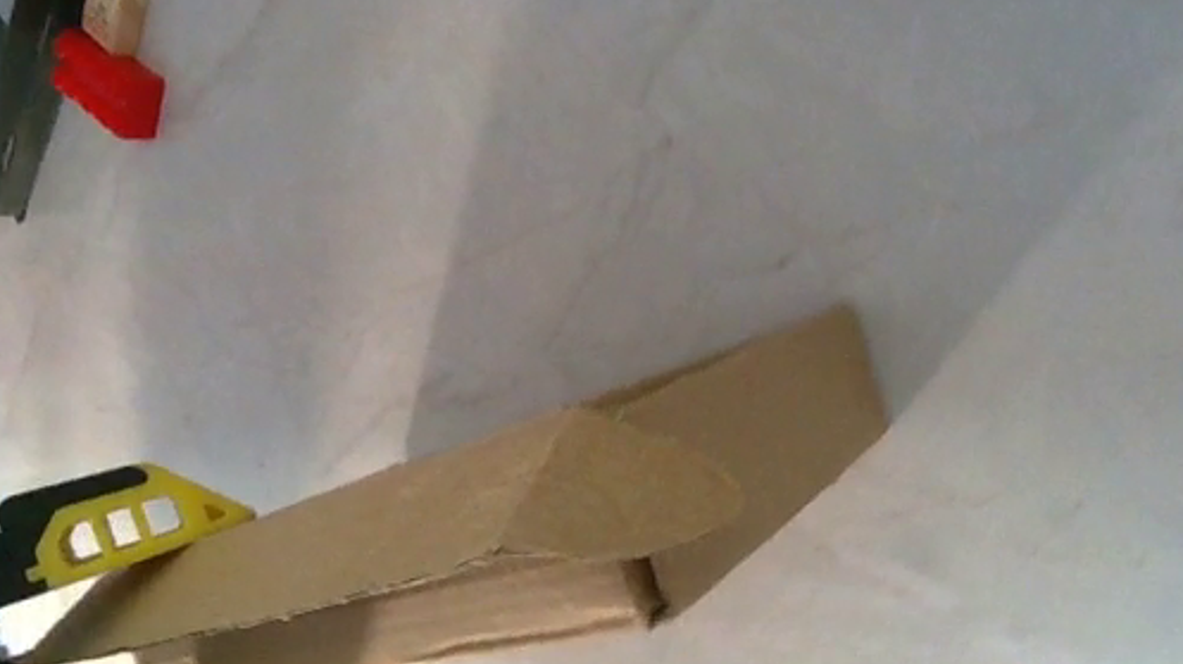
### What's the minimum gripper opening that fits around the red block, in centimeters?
3.2 centimeters, roughly.

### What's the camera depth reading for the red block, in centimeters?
It's about 45.0 centimeters away.

